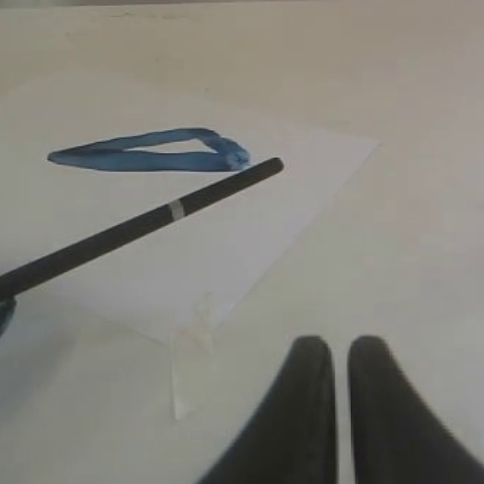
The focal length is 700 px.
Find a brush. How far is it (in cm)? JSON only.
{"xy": [115, 234], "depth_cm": 33.3}
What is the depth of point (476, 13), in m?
0.665
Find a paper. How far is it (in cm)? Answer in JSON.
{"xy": [271, 204], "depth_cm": 43.0}
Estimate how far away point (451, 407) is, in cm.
30.3
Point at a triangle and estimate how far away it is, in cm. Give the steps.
Position in the image: (149, 152)
Edges: (55, 150), (247, 150)
Apparent span = 247 − 55 = 192 px
Actual span ≈ 13.4 cm
Distance from the camera = focal length × actual span / apparent span = 700 × 13.4 / 192 = 48.9 cm
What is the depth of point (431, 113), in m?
0.513
